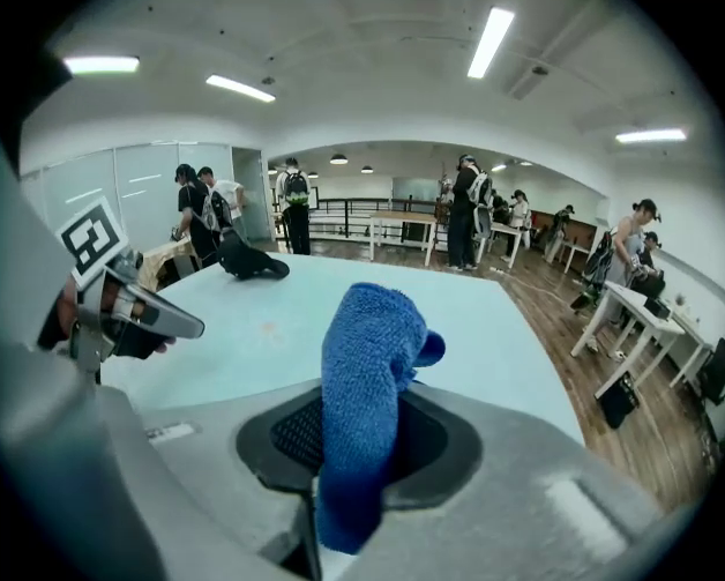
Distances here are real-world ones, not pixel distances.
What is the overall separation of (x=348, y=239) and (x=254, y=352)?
3904 millimetres

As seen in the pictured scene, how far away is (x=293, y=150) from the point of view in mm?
3097

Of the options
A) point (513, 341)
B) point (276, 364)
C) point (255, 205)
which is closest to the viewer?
point (276, 364)

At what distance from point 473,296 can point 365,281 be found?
0.32 m

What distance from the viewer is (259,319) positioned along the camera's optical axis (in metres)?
0.35

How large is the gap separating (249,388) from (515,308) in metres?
0.63

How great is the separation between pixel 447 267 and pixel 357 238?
2117 mm

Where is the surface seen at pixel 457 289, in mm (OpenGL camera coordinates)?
(289, 4, -489)

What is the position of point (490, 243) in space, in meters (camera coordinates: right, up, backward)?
(3.140, 1.175, -3.652)

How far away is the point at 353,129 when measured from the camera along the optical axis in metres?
2.67

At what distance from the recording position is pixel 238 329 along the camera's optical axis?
1.048ft

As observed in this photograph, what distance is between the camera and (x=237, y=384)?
0.699ft

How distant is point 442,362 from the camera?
26.2cm

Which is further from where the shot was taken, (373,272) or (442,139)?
(442,139)

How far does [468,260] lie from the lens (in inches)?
99.03

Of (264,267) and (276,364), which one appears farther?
(264,267)

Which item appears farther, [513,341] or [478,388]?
[513,341]

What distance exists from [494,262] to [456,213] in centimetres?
162.6

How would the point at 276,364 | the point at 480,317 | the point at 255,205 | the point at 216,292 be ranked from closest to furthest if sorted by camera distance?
the point at 276,364 < the point at 480,317 < the point at 216,292 < the point at 255,205

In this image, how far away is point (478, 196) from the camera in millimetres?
1860

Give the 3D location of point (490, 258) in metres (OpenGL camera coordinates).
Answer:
(2.734, 0.700, -3.215)

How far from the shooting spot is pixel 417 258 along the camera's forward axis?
2.96m

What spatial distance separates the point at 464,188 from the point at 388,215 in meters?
1.16
